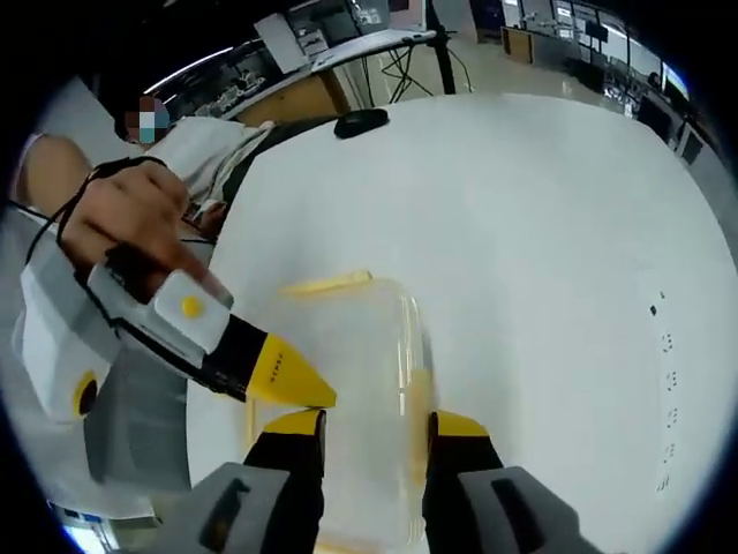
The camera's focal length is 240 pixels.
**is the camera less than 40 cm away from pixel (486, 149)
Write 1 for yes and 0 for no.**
1

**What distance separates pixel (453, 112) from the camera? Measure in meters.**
roughly 0.324 m

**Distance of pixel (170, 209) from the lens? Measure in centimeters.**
roughly 8.7 cm

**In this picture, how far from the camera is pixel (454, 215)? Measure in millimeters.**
roughly 235 mm

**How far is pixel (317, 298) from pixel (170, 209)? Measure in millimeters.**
roughly 168 mm

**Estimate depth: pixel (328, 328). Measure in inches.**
roughly 8.8 in

